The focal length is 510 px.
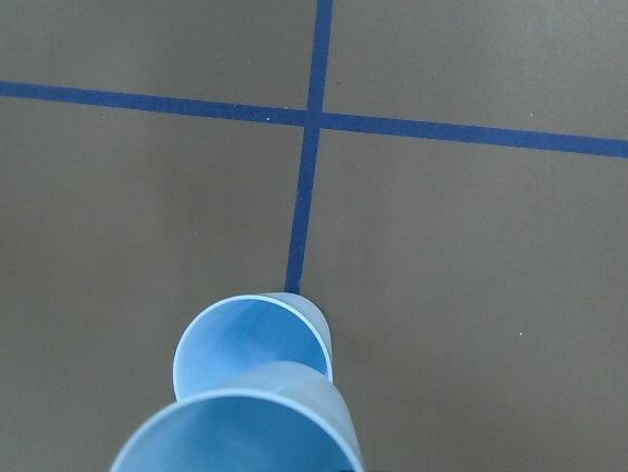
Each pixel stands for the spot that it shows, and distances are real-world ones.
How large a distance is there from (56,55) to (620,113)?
0.357m

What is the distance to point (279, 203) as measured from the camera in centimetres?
31.9

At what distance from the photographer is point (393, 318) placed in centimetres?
31.0

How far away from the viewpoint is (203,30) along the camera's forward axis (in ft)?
1.064

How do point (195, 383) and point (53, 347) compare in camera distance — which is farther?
point (53, 347)

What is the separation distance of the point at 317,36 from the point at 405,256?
146 mm

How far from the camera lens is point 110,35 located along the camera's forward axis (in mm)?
334

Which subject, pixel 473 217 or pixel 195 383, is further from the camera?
pixel 473 217

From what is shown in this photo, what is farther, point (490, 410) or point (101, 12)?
point (101, 12)

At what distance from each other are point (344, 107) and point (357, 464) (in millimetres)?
216

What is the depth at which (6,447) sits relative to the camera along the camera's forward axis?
353mm

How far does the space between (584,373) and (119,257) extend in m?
0.295

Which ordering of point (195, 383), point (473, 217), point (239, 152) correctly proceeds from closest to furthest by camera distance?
1. point (195, 383)
2. point (473, 217)
3. point (239, 152)

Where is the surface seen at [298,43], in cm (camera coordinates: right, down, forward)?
(-1.0, -12.0, 31.5)

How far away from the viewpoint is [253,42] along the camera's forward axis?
31.9 cm

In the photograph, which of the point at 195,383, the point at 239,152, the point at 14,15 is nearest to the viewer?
the point at 195,383

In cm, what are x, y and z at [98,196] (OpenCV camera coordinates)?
(-14.3, -2.6, 33.8)

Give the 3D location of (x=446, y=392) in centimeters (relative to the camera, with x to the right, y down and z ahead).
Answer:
(8.0, 9.3, 30.6)

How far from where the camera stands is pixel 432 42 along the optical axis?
11.90 inches

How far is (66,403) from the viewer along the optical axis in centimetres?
34.5

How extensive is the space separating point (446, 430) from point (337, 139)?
18.8cm

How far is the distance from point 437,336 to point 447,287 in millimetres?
30

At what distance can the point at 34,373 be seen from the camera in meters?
0.348
